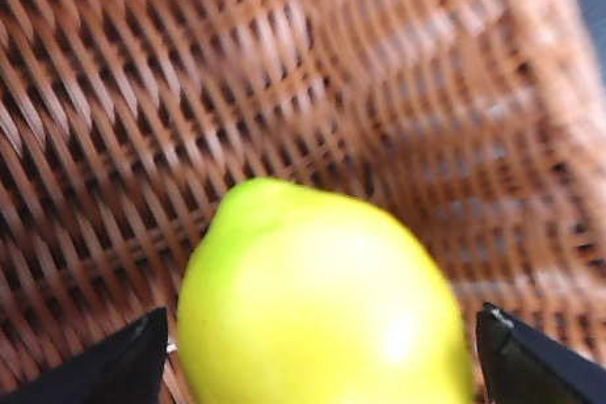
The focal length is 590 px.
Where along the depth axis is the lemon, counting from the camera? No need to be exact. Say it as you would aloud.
one hundred four millimetres
